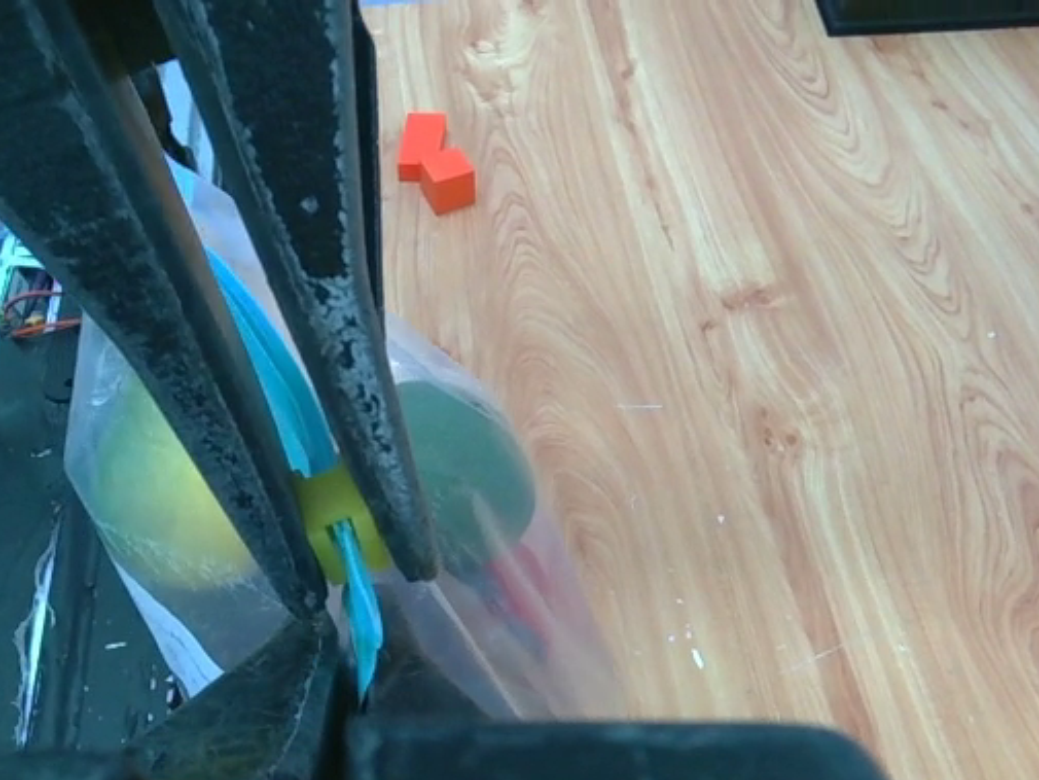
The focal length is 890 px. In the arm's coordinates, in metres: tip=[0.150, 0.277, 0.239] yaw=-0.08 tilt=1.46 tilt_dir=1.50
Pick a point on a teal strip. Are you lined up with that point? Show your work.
Teal strip: at (359, 610)
Spot straight below the gripper: (355, 595)
Error right in the picture ≈ 0.004 m
Error up in the picture ≈ -0.019 m
Picture right, in the arm's axes = (cos(yaw), sin(yaw)) = (cos(-0.08), sin(-0.08)) = (0.997, -0.080)
Picture up, in the arm's axes = (-sin(yaw), cos(yaw)) = (0.080, 0.997)
Move = error right × picture right + error up × picture up = 0.004 × (0.997, -0.080) + (-0.019) × (0.080, 0.997) = (0.002, -0.019) m
Goal = tip + move = (0.150, 0.277) + (0.002, -0.019) = (0.152, 0.258) m
Distance to move = √(0.002² + (-0.019)²) = 0.019 m
Lined up (within 0.02 m)? 0.019 < 0.02, so yes
